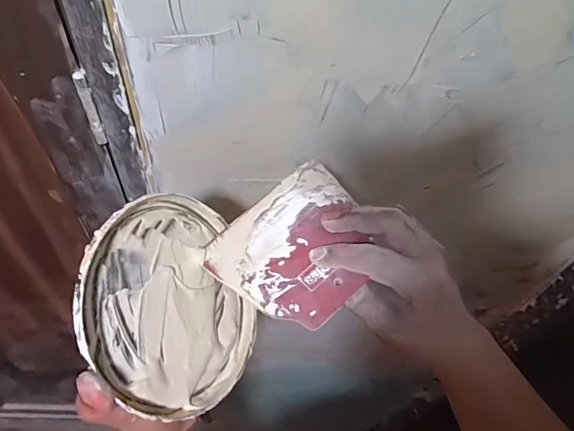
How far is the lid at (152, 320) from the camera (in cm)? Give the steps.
Endpoints: (164, 193), (164, 421)
Actual size ~ 16.2 cm
Size in pixels = 421 - 193 = 228 px
Focal length ~ 430 px
Depth = focal length * actual size / size in pixels = 430 * 16.2 / 228 = 30.6 cm
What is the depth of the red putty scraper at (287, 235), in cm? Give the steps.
Endpoints: (224, 284), (341, 184)
Actual size ~ 11.5 cm
Size in pixels = sqrt((341 - 224)**2 + (284 - 184)**2) = 154 px
Depth = focal length * actual size / size in pixels = 430 * 11.5 / 154 = 32.1 cm
